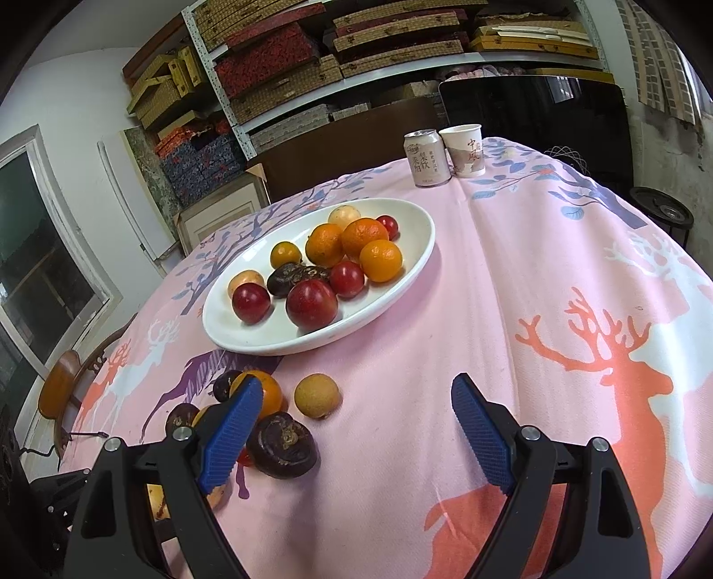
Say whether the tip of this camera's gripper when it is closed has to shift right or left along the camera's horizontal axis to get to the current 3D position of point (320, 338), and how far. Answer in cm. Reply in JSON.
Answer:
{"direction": "left", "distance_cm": 2.6}

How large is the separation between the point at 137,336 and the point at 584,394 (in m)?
0.57

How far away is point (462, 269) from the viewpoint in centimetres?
22.7

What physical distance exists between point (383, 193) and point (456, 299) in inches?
11.99

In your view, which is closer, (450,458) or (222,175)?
(450,458)

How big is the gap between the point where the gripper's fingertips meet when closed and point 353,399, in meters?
0.05

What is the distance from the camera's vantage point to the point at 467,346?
0.547 feet

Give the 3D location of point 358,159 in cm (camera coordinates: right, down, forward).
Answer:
(0.2, -62.4, 106.7)

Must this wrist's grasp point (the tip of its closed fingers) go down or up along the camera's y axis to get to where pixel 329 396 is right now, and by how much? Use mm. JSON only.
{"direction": "down", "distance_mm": 20}

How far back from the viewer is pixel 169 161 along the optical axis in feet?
3.84

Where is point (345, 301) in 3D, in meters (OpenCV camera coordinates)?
(-0.011, -0.003, 0.237)

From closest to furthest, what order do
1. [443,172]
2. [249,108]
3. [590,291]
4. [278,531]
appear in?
[278,531], [590,291], [443,172], [249,108]

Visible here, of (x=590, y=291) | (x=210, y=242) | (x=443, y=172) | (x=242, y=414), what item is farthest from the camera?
(x=210, y=242)

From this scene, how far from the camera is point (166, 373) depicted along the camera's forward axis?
0.27 m

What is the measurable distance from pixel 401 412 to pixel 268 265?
0.877ft

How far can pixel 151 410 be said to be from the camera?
22.3cm

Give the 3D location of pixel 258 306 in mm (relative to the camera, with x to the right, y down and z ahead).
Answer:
(-94, 2, 246)

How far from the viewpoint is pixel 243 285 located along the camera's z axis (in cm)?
24.9

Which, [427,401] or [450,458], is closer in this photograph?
[450,458]

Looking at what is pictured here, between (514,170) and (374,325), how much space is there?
1.133ft

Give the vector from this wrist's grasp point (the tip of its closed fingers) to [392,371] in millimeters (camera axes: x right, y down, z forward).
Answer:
(21, 8, 48)

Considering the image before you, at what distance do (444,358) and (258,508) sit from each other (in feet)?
0.50

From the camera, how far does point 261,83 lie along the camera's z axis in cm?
83.6

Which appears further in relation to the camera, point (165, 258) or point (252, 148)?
point (165, 258)

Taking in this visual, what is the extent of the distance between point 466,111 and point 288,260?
988mm

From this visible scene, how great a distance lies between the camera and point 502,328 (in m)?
0.16

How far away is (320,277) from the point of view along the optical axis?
0.24 metres
